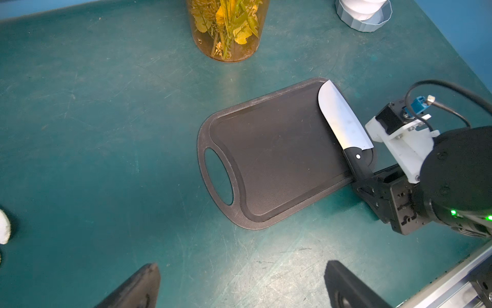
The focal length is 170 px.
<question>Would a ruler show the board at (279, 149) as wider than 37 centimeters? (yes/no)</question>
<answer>No</answer>
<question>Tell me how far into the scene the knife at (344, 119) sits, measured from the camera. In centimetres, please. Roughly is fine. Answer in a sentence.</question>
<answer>It's 32 centimeters away.</answer>
